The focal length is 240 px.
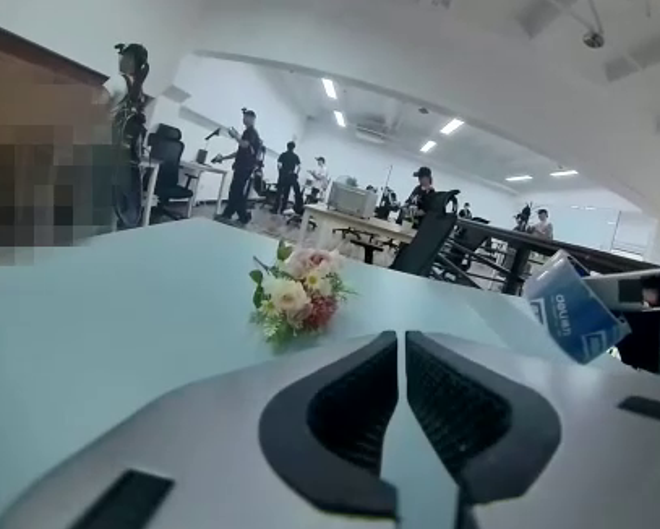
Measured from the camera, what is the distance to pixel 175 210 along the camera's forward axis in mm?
3366

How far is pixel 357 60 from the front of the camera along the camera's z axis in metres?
2.043

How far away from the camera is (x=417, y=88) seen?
6.607ft

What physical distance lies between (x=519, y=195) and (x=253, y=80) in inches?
236.29

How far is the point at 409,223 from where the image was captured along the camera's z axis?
7.200 feet

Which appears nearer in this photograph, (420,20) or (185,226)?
(185,226)

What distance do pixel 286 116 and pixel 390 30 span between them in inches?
148.40

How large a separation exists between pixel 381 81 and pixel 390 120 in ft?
9.462

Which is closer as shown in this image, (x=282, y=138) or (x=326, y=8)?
(x=326, y=8)

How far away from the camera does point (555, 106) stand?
66.99 inches

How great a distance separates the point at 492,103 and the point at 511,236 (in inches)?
76.75

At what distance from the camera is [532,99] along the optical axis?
175.4cm

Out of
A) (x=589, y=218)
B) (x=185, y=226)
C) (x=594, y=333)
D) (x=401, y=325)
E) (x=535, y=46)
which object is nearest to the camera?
(x=594, y=333)

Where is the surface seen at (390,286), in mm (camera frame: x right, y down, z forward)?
(155, 61, 640)

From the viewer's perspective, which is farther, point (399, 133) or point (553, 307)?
point (399, 133)

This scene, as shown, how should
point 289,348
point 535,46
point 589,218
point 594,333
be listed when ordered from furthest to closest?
point 589,218 → point 535,46 → point 289,348 → point 594,333

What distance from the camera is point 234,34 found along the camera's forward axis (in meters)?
2.171

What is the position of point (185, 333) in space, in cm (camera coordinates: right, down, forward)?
(-17.8, 8.7, 30.0)

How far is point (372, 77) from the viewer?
2068 mm

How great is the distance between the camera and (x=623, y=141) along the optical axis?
5.094 ft

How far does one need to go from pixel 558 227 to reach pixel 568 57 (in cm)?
361.8

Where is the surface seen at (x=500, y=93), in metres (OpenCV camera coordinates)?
(1.804, -1.872, 1.828)

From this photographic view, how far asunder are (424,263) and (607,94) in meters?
3.875
